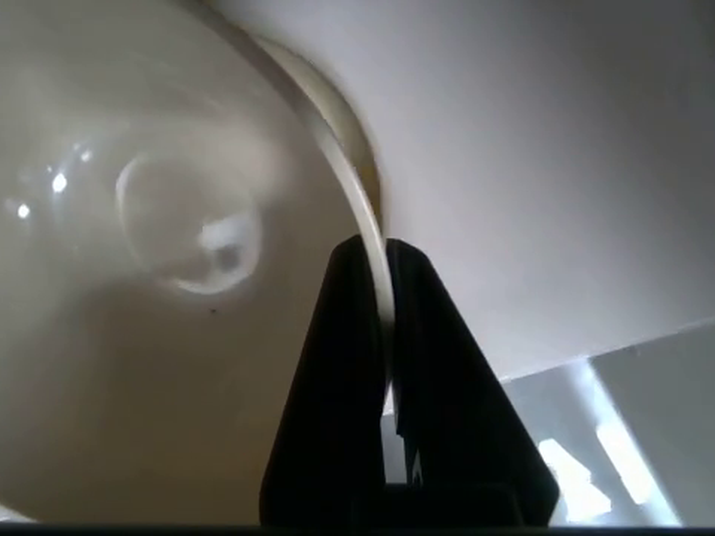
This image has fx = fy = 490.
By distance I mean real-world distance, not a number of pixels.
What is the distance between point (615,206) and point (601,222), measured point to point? 0.8 cm
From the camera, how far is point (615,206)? 19.4 cm
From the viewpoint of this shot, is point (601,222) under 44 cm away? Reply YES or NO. YES
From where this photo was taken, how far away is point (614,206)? 19.4 cm
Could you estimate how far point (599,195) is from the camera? 19.4 cm
